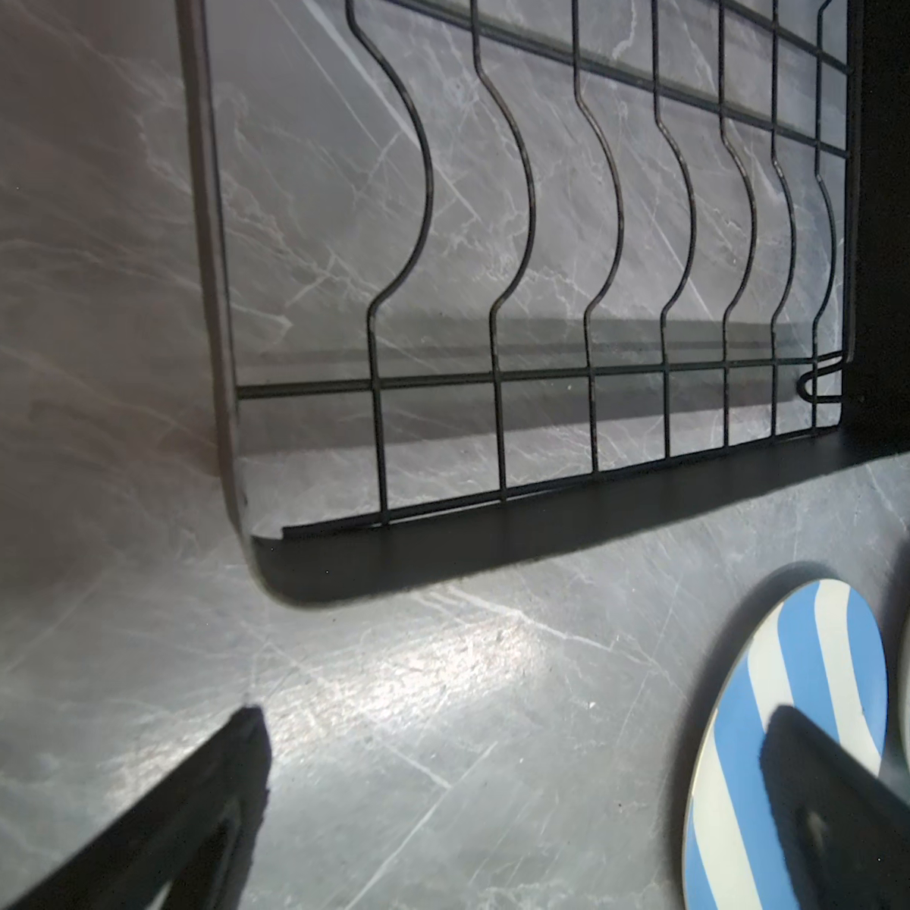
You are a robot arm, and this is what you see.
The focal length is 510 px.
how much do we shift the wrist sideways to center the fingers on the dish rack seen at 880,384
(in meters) My estimate is 0.175 m to the right.
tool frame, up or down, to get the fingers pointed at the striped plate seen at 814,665 Shift down.
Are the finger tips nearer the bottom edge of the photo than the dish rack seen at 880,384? Yes.
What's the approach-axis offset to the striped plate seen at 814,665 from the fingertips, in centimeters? Approx. 15.0 cm.
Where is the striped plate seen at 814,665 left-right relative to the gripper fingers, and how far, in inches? Best guess: 6.8 in to the right.
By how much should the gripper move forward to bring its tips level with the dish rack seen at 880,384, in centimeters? 17.3 cm more.
